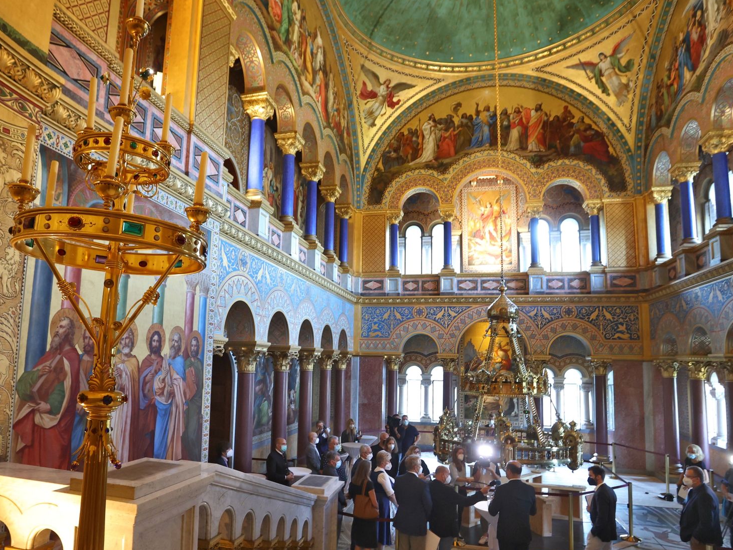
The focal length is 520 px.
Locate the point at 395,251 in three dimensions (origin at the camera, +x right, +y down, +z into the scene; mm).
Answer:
(983, -815, 18283)

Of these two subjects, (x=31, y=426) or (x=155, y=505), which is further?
(x=31, y=426)

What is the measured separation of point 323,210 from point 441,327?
18.2ft

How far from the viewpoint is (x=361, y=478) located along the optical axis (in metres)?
6.67

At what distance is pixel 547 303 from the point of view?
17.3 metres

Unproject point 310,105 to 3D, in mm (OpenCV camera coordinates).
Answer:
(-1481, -4357, 13445)

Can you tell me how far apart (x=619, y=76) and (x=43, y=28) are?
16654 mm

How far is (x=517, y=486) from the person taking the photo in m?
6.00

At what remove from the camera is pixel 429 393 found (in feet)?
62.5

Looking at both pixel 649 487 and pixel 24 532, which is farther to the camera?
pixel 649 487

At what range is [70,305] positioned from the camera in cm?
473

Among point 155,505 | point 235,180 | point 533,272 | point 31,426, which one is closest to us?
point 155,505

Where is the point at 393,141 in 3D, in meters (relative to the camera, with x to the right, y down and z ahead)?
(0.92, -4.70, 18.61)

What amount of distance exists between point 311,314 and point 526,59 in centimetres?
1119

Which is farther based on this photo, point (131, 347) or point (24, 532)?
point (131, 347)

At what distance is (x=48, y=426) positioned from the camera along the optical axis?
13.9 ft

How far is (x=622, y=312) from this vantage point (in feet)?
54.8

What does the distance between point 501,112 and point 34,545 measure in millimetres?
18080

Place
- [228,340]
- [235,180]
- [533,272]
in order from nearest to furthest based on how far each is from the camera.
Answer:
[228,340] < [235,180] < [533,272]

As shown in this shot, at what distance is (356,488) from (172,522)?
403 cm

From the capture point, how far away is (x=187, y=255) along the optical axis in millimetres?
2282

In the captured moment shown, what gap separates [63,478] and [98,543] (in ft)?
4.21

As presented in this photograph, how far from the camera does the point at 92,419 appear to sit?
2077 millimetres
